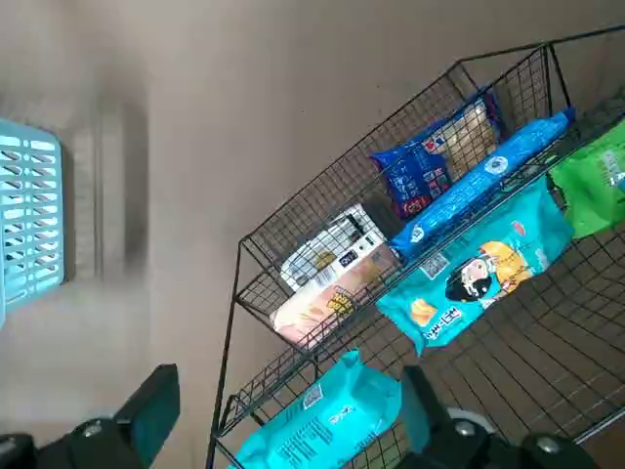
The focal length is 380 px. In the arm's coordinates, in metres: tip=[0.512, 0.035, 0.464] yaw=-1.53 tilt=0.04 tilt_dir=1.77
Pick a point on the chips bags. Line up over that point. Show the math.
Chips bags: pixel (479, 278)
Spot straight below the gripper: (318, 239)
Error right in the picture ≈ 0.103 m
Error up in the picture ≈ 0.020 m (as if seen from straight overhead; perspective puts the point's pixel below the landing spot)
Picture right, in the arm's axes = (cos(yaw), sin(yaw)) = (cos(-1.53), sin(-1.53)) = (0.041, -0.999)
Picture up, in the arm's axes = (-sin(yaw), cos(yaw)) = (0.999, 0.041)
Move = error right × picture right + error up × picture up = 0.103 × (0.041, -0.999) + 0.020 × (0.999, 0.041) = (0.024, -0.102) m
Goal = tip + move = (0.512, 0.035) + (0.024, -0.102) = (0.536, -0.067) m
Length of the move = √(0.024² + (-0.102)²) = 0.105 m
Lined up before the move (within 0.02 m)? 0.105 ≥ 0.02, so no
